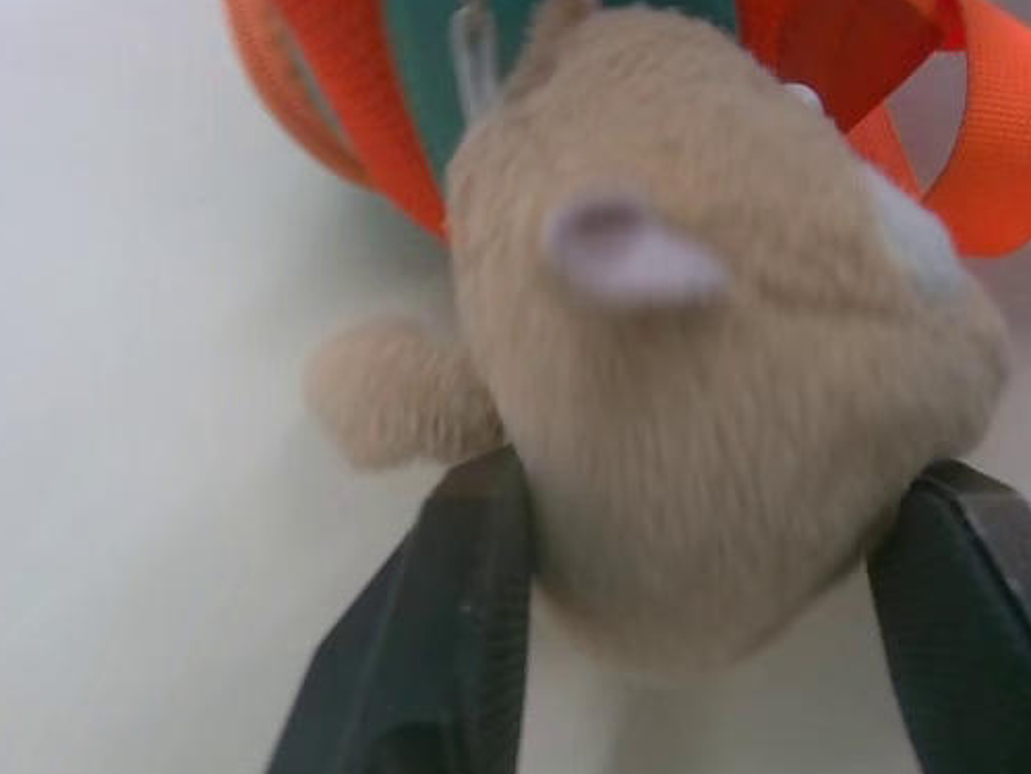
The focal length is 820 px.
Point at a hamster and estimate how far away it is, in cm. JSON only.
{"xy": [707, 344], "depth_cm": 7.7}
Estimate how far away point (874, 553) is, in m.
0.088
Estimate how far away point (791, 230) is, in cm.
7.8
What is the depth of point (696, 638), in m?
0.086
